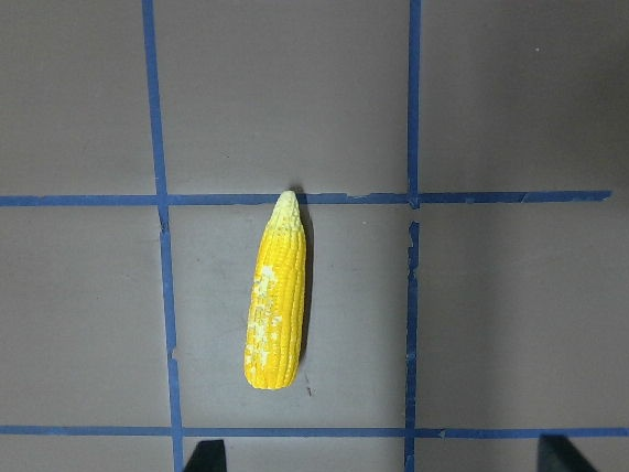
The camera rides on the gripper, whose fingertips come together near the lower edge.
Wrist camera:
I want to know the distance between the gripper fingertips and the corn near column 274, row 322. Measured from the fingertips, the corn near column 274, row 322 is 0.32 m away.
